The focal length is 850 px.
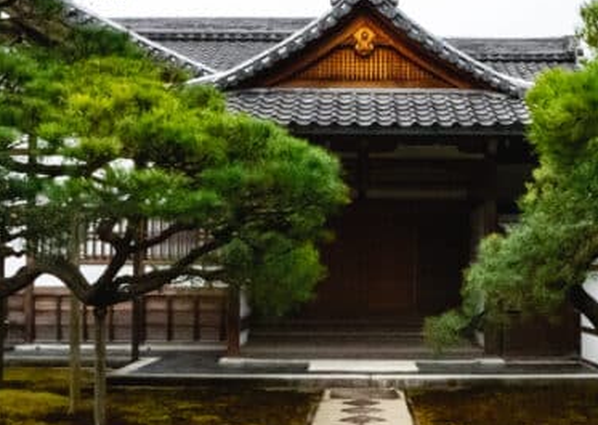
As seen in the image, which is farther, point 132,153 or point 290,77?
point 290,77

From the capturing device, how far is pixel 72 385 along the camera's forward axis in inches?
414

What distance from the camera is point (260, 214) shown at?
925cm

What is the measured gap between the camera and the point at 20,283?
10.1 m

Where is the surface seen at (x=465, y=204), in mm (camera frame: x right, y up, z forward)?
(3245, 158, 16274)

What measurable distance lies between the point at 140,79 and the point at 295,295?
339cm

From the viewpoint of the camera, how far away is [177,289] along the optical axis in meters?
15.9

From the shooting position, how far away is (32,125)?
844 cm

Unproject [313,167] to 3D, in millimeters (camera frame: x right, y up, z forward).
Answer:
(155, 467, 8747)

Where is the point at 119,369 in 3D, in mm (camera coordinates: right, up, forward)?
(-2712, -2378, 13345)

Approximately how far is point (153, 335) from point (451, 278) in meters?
5.82

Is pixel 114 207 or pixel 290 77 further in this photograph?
pixel 290 77

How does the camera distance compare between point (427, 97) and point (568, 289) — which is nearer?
point (568, 289)

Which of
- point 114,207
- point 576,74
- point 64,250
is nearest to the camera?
point 576,74

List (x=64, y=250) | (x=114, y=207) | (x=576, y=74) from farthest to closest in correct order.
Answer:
(x=64, y=250), (x=114, y=207), (x=576, y=74)

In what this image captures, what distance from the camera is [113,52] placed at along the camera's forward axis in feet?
33.5

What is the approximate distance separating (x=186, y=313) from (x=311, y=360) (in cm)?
327

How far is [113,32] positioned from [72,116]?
7.82 feet

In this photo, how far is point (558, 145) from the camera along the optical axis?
15.8ft

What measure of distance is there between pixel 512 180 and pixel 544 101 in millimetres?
10419

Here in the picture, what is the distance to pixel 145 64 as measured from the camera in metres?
9.57

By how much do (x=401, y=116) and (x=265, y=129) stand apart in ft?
16.5

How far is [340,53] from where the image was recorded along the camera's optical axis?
15.1 m
